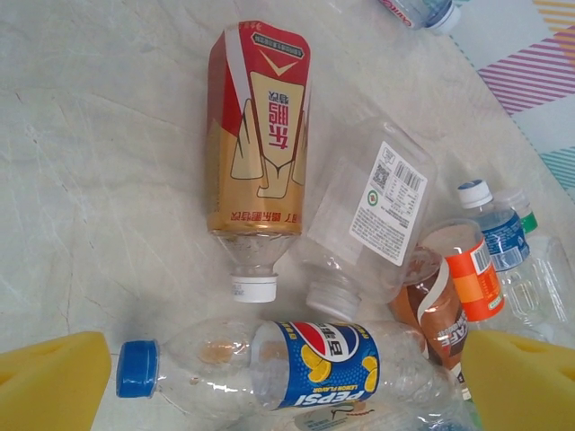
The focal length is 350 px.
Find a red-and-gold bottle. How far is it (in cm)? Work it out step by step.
Position in the image: (258, 136)
Opposite edges: (251, 303), (261, 22)
Size in pixels = sqrt((261 - 251)^2 + (303 - 22)^2) = 281 px
Real size ≈ 18.0 cm
Distance from the camera = focal length * real size / size in pixels = 350 * 18.0 / 281 = 22.4 cm
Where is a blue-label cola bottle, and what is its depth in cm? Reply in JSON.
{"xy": [315, 359], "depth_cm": 22.9}
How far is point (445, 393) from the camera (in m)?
0.303
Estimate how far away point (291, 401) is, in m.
0.223
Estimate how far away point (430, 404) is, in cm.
28.7
